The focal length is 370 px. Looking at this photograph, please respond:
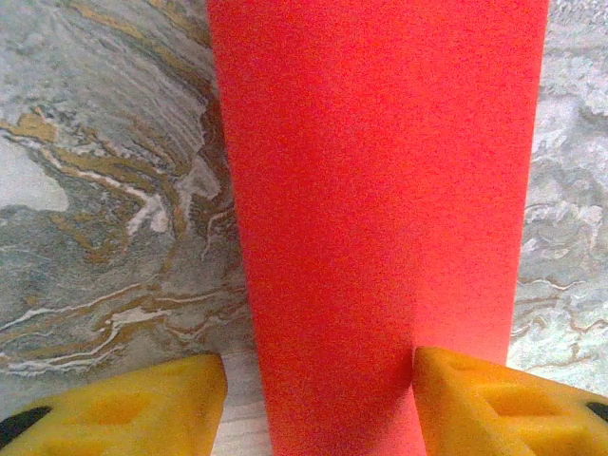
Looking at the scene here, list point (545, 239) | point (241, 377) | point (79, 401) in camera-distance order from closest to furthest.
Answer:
point (79, 401)
point (241, 377)
point (545, 239)

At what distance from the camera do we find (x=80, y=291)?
0.245ft

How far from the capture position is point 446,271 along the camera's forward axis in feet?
0.329

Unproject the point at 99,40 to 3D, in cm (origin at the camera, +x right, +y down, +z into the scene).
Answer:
(-3.6, -3.3, 6.4)

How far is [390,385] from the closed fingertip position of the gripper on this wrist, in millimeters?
24

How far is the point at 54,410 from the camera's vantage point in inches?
2.50

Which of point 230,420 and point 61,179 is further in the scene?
point 230,420

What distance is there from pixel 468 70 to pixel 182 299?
0.084 meters

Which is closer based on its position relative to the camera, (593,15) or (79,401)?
(79,401)

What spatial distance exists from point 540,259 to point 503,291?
2.2 centimetres

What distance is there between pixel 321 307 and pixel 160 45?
0.063 metres

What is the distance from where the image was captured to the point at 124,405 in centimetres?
7.2

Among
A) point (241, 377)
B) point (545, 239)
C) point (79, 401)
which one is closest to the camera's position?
point (79, 401)

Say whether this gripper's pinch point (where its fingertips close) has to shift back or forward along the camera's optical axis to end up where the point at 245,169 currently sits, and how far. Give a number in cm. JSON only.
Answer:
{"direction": "back", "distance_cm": 1.7}

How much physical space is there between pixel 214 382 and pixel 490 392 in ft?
0.196

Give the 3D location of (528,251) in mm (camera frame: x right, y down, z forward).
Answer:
(72, 7, 120)

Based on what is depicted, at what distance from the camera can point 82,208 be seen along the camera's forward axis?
0.070m

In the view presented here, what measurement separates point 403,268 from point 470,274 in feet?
0.084

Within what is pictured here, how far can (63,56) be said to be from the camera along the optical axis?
0.205 feet

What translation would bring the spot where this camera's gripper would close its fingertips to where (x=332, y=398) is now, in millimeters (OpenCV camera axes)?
(5, 9, 4)

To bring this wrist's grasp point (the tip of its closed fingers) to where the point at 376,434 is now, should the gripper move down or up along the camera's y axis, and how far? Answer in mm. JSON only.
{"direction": "down", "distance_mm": 23}

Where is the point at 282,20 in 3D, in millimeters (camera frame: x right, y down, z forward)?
(-5, -39, 69)

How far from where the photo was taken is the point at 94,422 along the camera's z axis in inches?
2.57

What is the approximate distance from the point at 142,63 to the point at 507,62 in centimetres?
8.3

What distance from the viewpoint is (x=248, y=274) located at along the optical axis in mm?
85

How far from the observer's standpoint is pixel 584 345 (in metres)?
0.150

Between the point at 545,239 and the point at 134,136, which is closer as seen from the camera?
the point at 134,136
